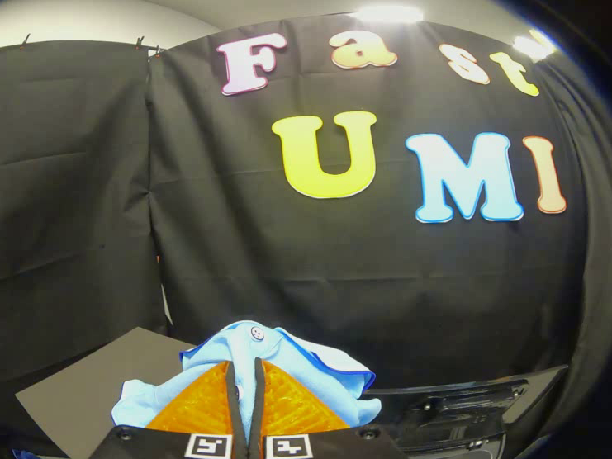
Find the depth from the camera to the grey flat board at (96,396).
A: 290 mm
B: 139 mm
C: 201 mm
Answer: C
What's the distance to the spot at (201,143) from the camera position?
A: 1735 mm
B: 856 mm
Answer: B
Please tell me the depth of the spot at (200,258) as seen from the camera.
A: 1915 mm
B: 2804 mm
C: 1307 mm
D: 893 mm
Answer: D
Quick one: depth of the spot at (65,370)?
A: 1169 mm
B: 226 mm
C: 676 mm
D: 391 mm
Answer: B
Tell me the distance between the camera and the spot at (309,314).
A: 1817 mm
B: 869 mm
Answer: B
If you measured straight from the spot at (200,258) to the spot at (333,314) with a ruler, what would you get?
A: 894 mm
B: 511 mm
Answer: B
